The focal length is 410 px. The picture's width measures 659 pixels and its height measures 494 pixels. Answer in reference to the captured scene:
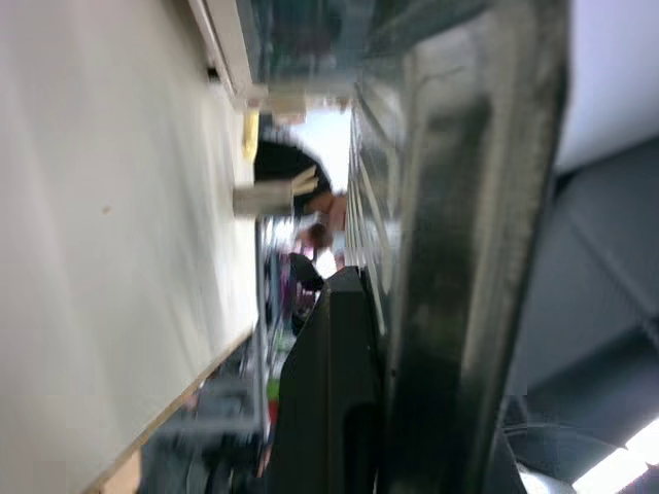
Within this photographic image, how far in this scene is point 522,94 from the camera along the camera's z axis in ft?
0.141

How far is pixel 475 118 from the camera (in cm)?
4.6

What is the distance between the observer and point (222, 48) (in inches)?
9.20

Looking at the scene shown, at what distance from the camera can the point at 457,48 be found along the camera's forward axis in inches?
1.86

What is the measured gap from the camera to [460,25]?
1.86 inches

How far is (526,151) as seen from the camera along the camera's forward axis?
45 mm

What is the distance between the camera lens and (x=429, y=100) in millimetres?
50

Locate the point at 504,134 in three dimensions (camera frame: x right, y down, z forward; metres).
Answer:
(0.019, -0.013, 0.045)

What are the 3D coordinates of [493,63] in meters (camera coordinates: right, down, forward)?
(0.018, -0.020, 0.044)

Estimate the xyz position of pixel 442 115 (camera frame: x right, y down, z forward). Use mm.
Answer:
(14, -16, 49)

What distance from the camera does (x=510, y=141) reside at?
0.045 metres

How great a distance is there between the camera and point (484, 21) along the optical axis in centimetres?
4.4
